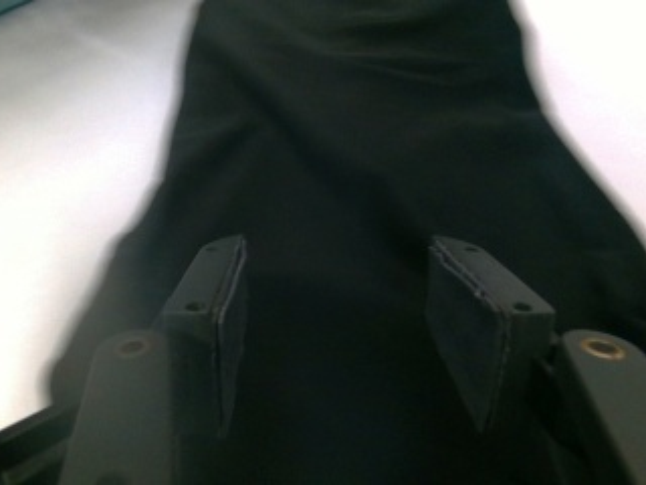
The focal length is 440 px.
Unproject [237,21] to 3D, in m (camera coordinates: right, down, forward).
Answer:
(-0.054, -0.139, 0.272)

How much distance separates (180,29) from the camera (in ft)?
0.905

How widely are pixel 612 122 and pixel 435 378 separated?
0.168 m

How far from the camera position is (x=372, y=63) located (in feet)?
0.795

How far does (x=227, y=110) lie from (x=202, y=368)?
178mm

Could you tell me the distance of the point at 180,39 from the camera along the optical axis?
0.270 meters

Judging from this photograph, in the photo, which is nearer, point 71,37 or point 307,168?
point 307,168

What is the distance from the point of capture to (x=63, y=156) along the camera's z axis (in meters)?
0.212

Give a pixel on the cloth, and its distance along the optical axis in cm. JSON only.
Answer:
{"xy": [354, 122], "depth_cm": 21.3}

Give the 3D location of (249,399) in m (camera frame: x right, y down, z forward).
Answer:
(-0.022, 0.046, 0.129)

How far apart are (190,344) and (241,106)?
177mm

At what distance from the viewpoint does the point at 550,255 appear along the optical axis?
6.75 inches

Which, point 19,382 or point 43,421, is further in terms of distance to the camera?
point 19,382

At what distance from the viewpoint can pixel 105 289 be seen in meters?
0.165

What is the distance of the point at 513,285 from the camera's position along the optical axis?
3.15 inches

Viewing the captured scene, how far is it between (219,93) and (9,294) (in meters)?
0.137

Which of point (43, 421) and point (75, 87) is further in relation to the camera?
point (75, 87)

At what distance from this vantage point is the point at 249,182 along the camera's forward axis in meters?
0.191
